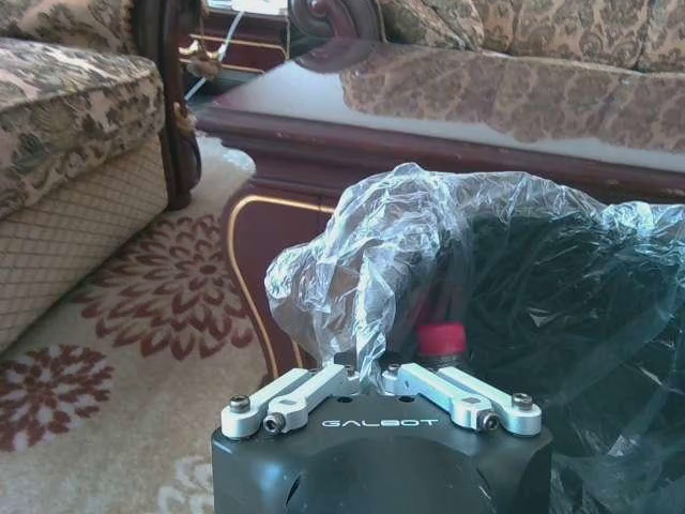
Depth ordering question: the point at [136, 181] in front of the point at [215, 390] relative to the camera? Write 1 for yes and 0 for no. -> 0
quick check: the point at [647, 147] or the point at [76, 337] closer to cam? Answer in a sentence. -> Comparing how far the point at [647, 147] and the point at [76, 337] are from the camera, the nearer is the point at [647, 147].
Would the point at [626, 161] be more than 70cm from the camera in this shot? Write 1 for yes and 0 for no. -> 0
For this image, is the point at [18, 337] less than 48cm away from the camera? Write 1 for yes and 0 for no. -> 0
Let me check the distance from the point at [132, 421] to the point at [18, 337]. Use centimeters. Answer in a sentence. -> The point at [132, 421] and the point at [18, 337] sit about 32cm from each other.
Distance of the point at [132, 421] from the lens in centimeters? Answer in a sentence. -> In this image, the depth of the point at [132, 421] is roughly 67cm.
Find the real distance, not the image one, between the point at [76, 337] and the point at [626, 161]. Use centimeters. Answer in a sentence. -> As the crow flies, the point at [76, 337] to the point at [626, 161] is 92cm.
